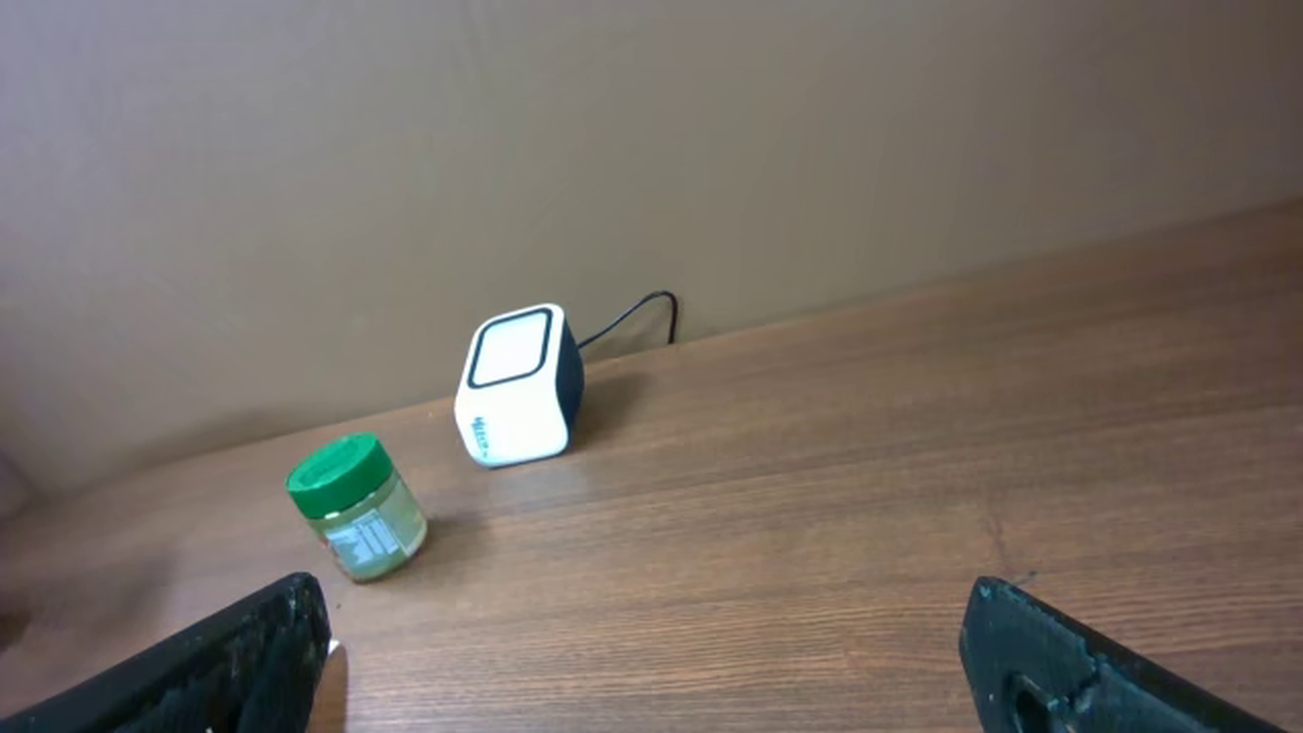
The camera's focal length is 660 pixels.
**Question:** I'm trying to figure out if the green-lidded jar at column 351, row 495 or the white barcode scanner at column 522, row 375 is closer to the camera. Which?
**Answer:** the green-lidded jar

**Question:** I need the length of the green-lidded jar at column 351, row 495.
**Answer:** 0.098 metres

**Question:** how wide would u say the white barcode scanner at column 522, row 375 is
**Answer:** 0.105 metres

